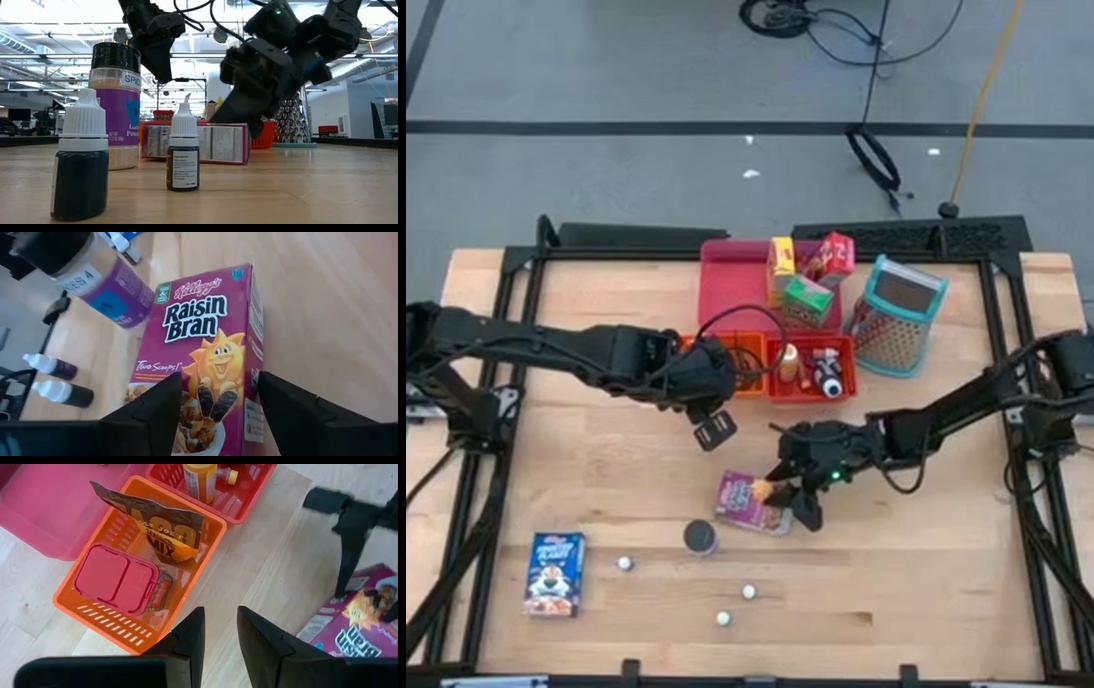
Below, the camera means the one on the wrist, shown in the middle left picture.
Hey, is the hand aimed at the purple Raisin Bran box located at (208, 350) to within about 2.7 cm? Yes.
